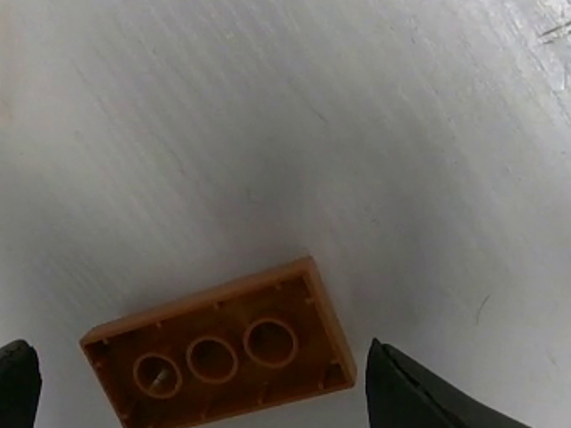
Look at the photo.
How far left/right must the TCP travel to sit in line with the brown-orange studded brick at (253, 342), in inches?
right by 0.5in
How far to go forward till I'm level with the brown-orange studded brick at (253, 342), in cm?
1.0cm
